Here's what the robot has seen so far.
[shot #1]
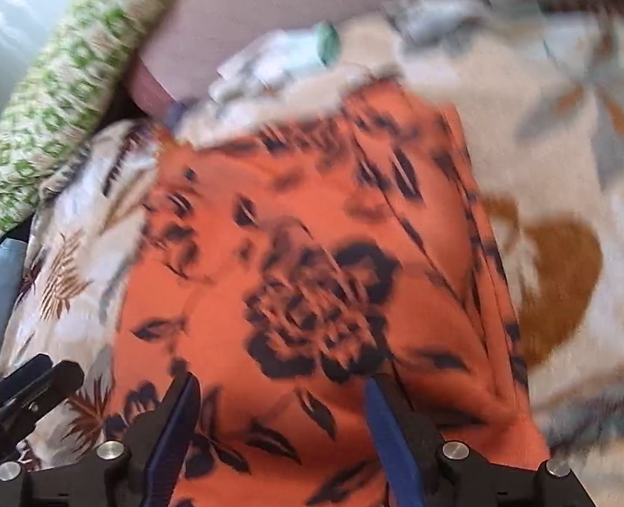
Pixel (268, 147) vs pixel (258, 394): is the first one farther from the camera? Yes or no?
Yes
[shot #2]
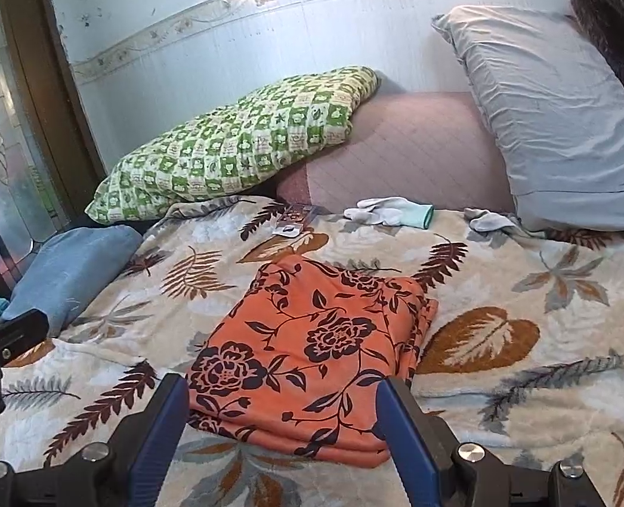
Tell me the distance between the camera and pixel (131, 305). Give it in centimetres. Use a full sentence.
The distance from the camera to pixel (131, 305) comes out to 58.6 centimetres.
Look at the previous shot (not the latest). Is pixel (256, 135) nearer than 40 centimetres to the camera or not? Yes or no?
Yes
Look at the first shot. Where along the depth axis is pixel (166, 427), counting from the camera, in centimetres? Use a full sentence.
Pixel (166, 427) has a depth from the camera of 8.1 centimetres.
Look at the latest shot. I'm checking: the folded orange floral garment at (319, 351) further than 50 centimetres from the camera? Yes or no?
No
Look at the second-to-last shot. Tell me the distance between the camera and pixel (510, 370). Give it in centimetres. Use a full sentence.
Pixel (510, 370) has a depth from the camera of 13.0 centimetres.
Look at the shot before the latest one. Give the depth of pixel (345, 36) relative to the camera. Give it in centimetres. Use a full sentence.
Relative to the camera, pixel (345, 36) sits at a depth of 35.7 centimetres.
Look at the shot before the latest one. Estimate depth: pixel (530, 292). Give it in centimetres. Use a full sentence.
Seen from the camera, pixel (530, 292) lies at a depth of 16.3 centimetres.
